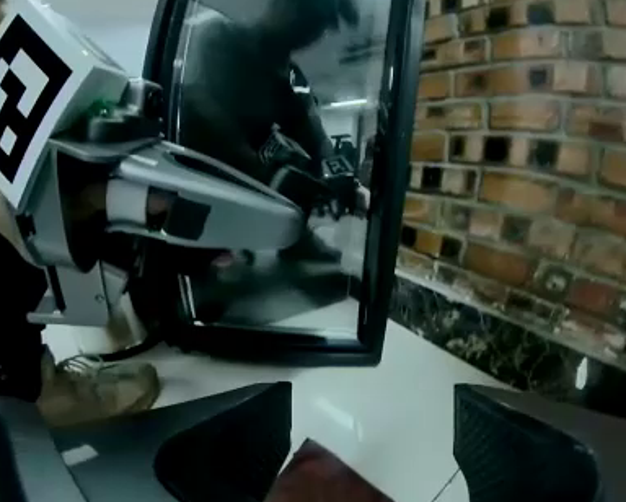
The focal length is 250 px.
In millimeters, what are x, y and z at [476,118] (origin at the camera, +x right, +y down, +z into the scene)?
(256, -227, 321)

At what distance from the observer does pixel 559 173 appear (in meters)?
0.225

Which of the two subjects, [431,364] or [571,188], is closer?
[571,188]

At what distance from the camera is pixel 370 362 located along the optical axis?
0.383 metres

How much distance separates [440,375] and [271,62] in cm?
53.9

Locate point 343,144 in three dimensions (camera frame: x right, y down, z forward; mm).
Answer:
(35, -139, 307)

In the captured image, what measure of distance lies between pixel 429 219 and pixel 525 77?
0.295 meters

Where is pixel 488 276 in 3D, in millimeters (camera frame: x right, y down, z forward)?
(288, 40, 339)

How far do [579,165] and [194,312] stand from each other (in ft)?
2.070

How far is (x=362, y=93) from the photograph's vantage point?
28.4cm

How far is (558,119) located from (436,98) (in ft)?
0.729

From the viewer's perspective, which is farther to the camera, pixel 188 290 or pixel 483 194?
pixel 188 290

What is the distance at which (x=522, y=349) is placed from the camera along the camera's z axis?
278mm

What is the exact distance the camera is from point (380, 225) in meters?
0.308

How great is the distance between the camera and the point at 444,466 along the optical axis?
8.01 inches

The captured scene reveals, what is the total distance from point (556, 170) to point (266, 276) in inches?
17.88

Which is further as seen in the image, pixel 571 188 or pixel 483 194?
pixel 483 194

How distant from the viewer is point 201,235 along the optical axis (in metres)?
0.125

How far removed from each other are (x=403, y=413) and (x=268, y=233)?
32.4cm

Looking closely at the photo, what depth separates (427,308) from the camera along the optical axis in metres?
0.440

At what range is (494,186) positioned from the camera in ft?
1.031
